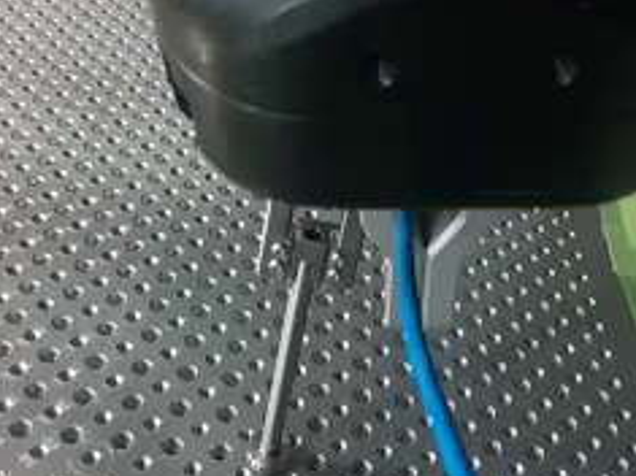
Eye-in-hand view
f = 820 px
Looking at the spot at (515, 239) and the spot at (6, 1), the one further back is the spot at (6, 1).
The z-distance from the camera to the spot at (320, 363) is 39.4 centimetres.
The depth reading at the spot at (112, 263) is 41.7 centimetres.
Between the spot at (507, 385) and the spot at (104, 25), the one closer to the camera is the spot at (507, 385).
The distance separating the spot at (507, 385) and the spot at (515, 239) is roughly 11.9 centimetres.
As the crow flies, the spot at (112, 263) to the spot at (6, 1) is 28.7 centimetres.
